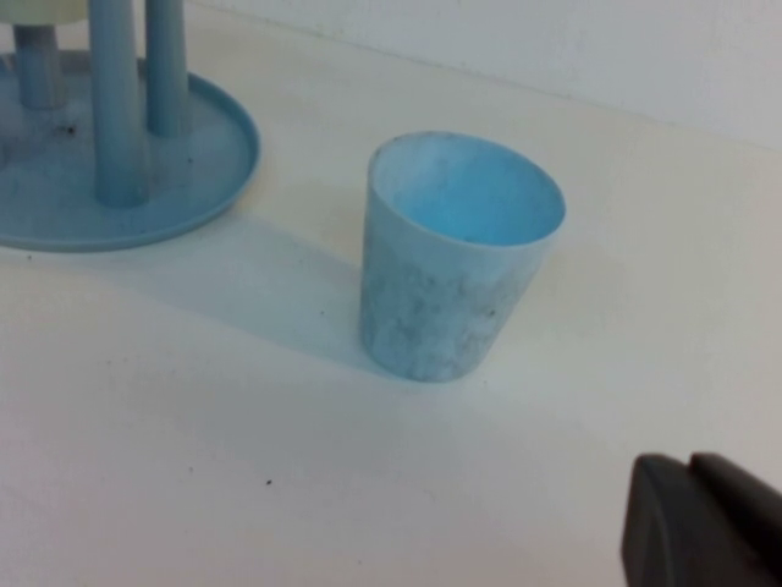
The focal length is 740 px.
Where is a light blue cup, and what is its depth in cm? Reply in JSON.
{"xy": [466, 214], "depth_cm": 33.1}
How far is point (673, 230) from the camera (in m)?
0.468
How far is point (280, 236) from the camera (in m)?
0.386
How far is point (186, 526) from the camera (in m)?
0.260
